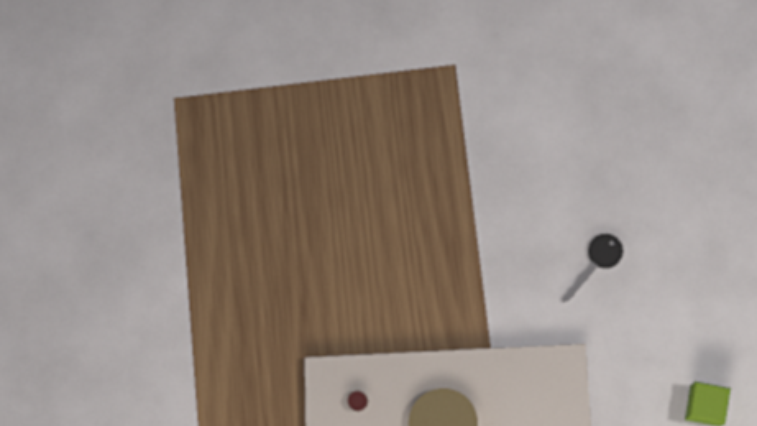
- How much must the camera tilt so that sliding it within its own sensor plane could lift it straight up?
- around 74 deg
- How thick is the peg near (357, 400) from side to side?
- around 1.3 centimeters
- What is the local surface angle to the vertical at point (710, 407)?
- around 90 deg
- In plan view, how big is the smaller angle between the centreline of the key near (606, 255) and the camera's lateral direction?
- around 57 deg
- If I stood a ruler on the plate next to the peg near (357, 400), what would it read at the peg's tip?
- around 0.7 centimeters
